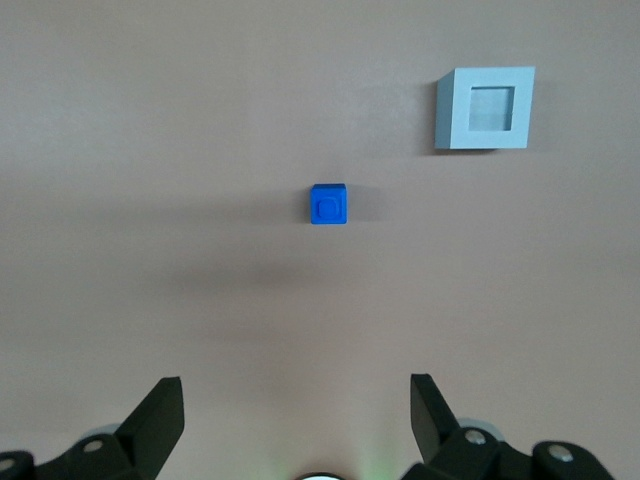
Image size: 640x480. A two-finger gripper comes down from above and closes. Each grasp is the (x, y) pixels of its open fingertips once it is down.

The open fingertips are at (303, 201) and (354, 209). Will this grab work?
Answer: Yes

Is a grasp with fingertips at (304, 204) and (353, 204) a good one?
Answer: Yes

